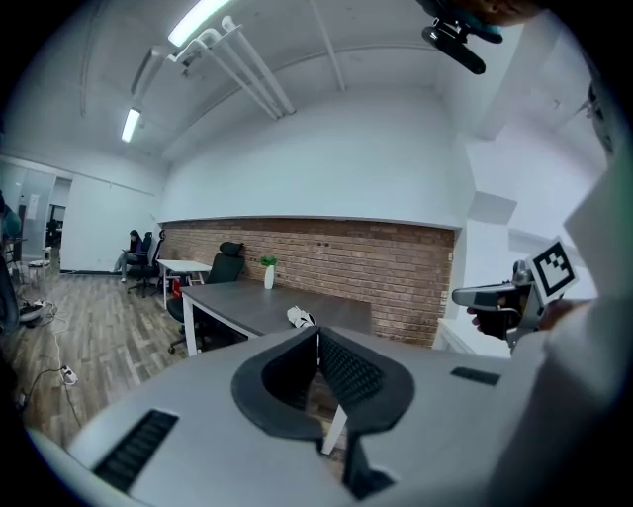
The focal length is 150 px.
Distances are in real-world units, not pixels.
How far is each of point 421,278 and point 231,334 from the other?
79.74 inches

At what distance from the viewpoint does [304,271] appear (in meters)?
1.379

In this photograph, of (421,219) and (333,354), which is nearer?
(333,354)

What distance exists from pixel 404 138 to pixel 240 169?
1833mm

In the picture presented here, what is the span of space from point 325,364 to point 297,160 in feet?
5.328

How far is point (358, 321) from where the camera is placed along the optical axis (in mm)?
772

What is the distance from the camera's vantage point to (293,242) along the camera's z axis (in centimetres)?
144.2

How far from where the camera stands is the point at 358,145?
1.158 meters

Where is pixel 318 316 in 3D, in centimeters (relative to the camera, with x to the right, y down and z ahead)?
(1.8, 35.3, 79.5)

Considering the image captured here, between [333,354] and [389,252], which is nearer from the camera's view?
[333,354]

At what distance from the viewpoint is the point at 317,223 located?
1.371m

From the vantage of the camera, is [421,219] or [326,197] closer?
[421,219]

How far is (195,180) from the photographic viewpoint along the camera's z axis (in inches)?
80.75

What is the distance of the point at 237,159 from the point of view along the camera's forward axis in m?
1.672

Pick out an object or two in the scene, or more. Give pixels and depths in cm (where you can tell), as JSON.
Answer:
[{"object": "plant", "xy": [269, 275], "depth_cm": 123.0}, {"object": "seated person", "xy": [134, 248]}]

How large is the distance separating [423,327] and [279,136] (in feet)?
8.002

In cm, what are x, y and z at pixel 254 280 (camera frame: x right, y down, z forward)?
(-63.5, 28.8, 147.6)

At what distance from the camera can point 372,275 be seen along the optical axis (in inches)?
46.35
